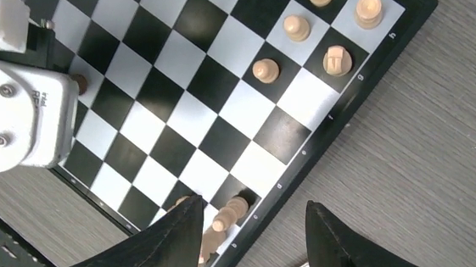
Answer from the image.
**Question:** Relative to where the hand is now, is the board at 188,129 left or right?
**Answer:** Pretty sure it's left.

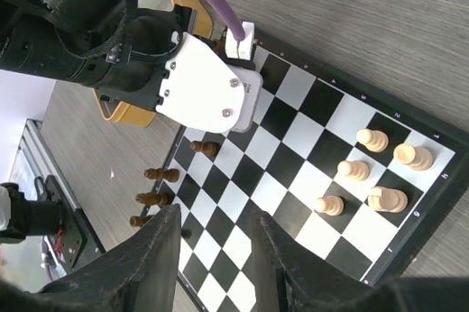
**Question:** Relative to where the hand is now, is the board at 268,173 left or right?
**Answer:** Pretty sure it's right.

